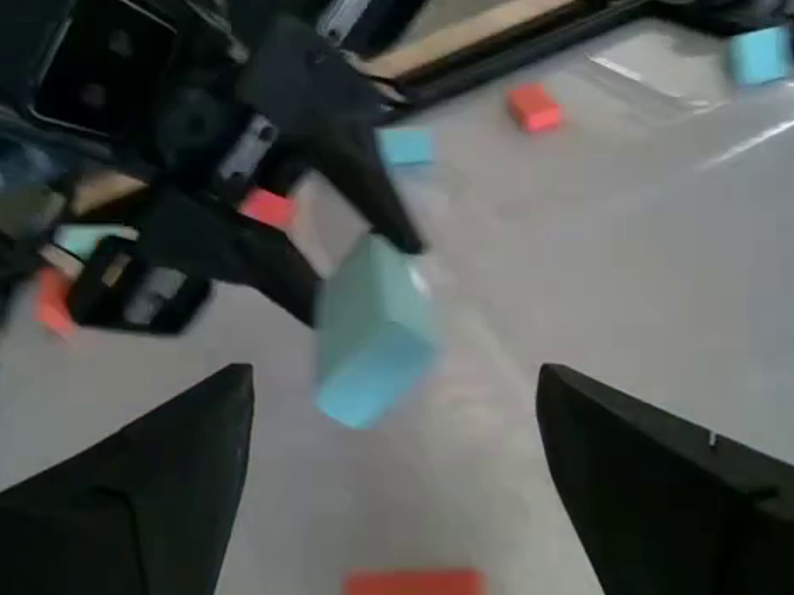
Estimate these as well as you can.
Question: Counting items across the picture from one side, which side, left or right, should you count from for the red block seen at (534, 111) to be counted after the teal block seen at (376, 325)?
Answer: left

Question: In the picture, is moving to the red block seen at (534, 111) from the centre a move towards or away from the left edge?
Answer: away from

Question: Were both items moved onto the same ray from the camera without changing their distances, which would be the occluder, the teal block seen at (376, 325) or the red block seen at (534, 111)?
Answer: the teal block

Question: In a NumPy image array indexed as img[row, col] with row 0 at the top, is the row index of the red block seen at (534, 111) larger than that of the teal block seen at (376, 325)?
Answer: no

